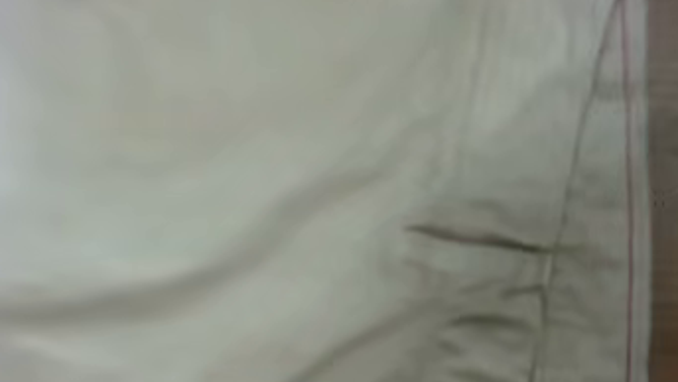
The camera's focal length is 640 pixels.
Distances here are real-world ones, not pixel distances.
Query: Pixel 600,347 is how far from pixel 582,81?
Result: Pixel 582,81 and pixel 600,347 are 10.5 centimeters apart.
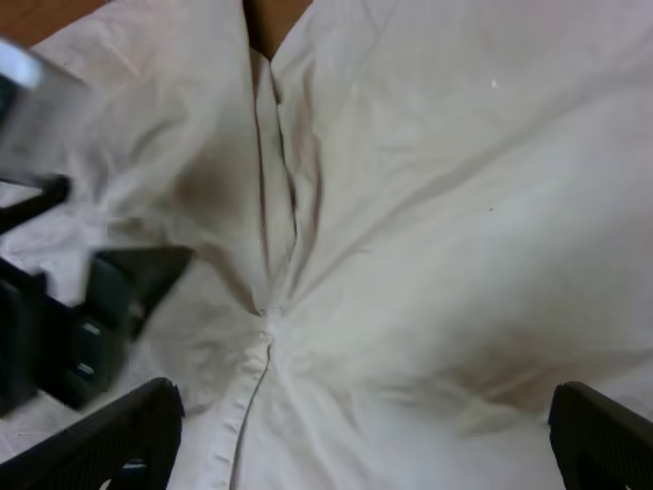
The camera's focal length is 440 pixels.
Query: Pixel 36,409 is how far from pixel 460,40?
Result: Pixel 460,40 and pixel 36,409 are 45.8 centimeters apart.
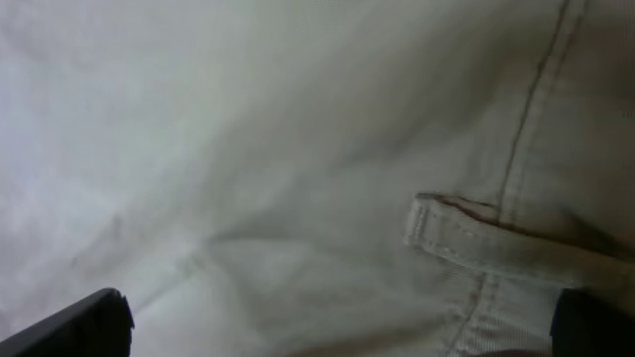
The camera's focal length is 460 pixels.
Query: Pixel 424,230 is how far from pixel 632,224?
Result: Pixel 632,224 and pixel 424,230 are 4.3 centimeters apart.
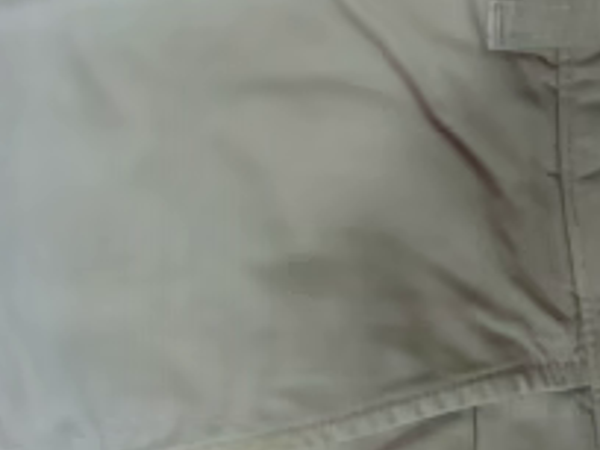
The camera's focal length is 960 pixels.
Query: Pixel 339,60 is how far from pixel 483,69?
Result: Pixel 483,69 and pixel 339,60 are 3.9 centimeters apart.
